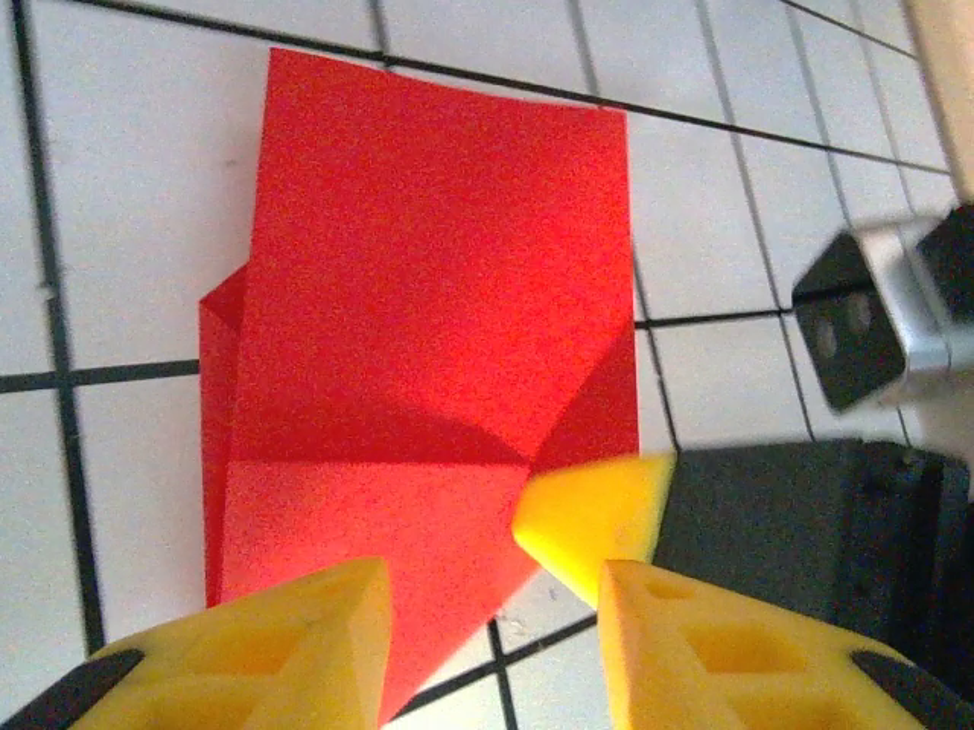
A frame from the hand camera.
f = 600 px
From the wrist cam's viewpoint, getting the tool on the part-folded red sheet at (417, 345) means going up.
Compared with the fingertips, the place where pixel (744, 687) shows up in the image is lower.
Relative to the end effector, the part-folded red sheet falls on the left.
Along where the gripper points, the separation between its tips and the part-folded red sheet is 58 mm.
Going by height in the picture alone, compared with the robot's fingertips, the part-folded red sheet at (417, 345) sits higher.
